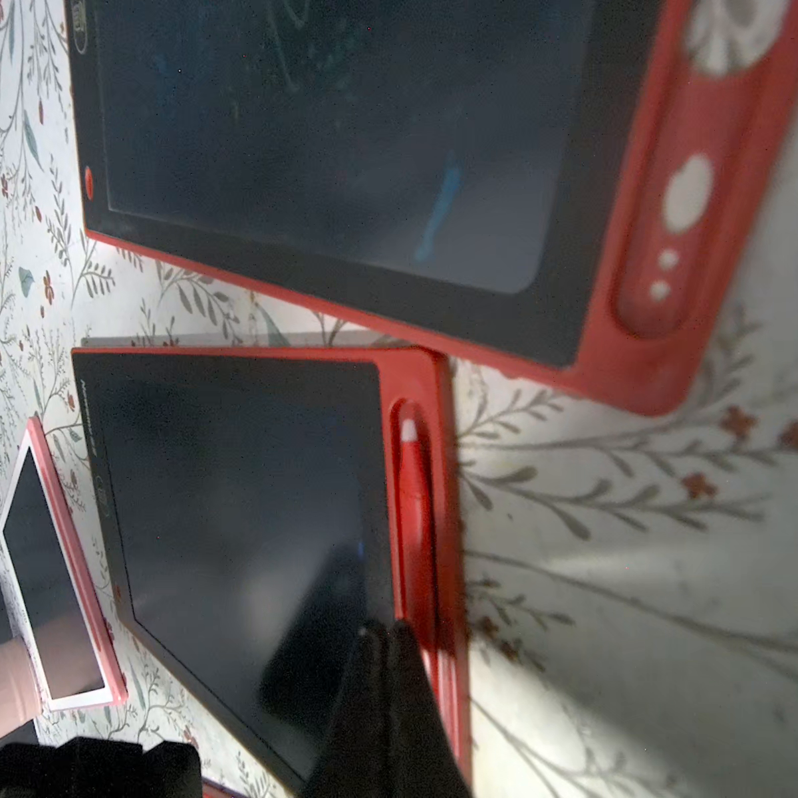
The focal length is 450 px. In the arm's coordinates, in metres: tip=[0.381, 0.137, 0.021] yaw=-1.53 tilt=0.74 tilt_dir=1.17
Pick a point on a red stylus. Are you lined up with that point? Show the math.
Red stylus: at (413, 472)
Spot straight below the gripper: (414, 629)
Error right in the image ≈ 0.000 m
Error up in the image ≈ 0.036 m
Image right, in the arm's axes = (cos(yaw), sin(yaw)) = (cos(-1.53), sin(-1.53)) = (0.041, -0.999)
Image up, in the arm's axes = (-sin(yaw), cos(yaw)) = (0.999, 0.041)
Move = error right * image right + error up * image up = 0.000 * (0.041, -0.999) + 0.036 * (0.999, 0.041) = (0.036, 0.001) m
Goal = tip + move = (0.381, 0.137) + (0.036, 0.001) = (0.417, 0.138) m
Length of the move = sqrt(0.036^2 + 0.001^2) = 0.036 m
Lined up (within 0.02 m)? 0.036 >= 0.02, so no
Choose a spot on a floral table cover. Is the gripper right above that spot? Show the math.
Floral table cover: at (759, 586)
Spot straight below the gripper: (414, 629)
Error right in the image ≈ 0.056 m
Error up in the image ≈ 0.032 m
Image right, in the arm's axes = (cos(yaw), sin(yaw)) = (cos(-1.53), sin(-1.53)) = (0.041, -0.999)
Image up, in the arm's axes = (-sin(yaw), cos(yaw)) = (0.999, 0.041)
Move = error right * image right + error up * image up = 0.056 * (0.041, -0.999) + 0.032 * (0.999, 0.041) = (0.034, -0.055) m
Goal = tip + move = (0.381, 0.137) + (0.034, -0.055) = (0.415, 0.082) m
Length of the move = sqrt(0.034^2 + (-0.055)^2) = 0.065 m
Lined up (within 0.02 m)? 0.065 >= 0.02, so no
